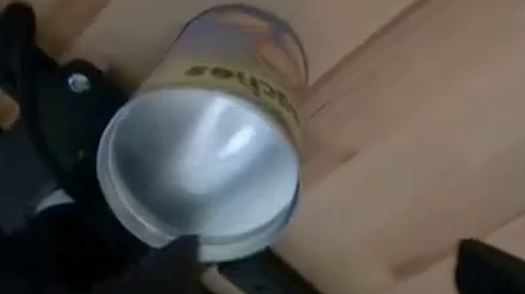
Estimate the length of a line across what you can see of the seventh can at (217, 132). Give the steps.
Physical size ≈ 5.9 cm
Edges: (109, 124), (297, 139)
Size in the image = sqrt((297 - 109)^2 + (139 - 124)^2) = 189 px
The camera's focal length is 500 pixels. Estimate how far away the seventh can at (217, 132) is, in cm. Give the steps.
Depth = focal length * physical size / size in the image = 500 * 5.9 / 189 = 15.6 cm
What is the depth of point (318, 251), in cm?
30.8
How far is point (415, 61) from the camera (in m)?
0.240
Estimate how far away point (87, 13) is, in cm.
23.5
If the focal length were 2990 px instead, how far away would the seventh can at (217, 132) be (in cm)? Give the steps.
Depth = focal length * physical size / size in the image = 2990 * 5.9 / 189 = 93.3 cm
